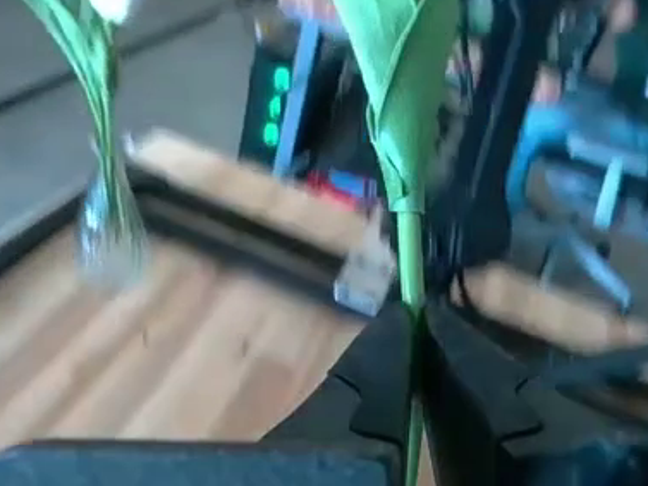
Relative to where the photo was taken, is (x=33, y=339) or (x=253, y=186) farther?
(x=253, y=186)

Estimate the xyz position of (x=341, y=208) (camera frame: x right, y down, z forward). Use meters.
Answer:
(0.024, -0.045, 0.734)

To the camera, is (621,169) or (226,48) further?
(226,48)

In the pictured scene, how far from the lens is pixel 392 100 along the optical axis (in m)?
0.113

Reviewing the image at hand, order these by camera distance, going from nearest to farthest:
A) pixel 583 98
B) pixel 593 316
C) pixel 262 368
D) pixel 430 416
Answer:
pixel 430 416 < pixel 262 368 < pixel 593 316 < pixel 583 98

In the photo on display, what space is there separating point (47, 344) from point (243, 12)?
3.729 metres

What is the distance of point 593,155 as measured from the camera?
5.558 ft

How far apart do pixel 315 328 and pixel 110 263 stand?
0.204m

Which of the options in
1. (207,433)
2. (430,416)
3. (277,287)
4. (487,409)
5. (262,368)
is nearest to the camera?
(487,409)

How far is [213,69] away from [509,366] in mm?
3166

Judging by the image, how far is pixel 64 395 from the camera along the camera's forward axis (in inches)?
18.01

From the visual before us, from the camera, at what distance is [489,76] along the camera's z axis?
0.423m

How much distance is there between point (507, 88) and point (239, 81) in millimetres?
2737

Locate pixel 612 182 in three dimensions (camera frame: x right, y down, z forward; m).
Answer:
(0.929, -0.193, 1.717)

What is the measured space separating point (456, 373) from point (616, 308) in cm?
238.9

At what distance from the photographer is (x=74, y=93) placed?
2551 mm

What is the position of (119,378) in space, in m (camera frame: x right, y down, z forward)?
(-0.170, 0.113, 0.479)

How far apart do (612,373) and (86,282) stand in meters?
0.514

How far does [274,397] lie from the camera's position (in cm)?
49.6

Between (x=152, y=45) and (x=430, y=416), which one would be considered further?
(x=152, y=45)

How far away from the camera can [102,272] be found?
1.772ft

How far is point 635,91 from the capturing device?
152.4cm

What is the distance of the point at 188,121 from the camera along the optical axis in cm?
255.9
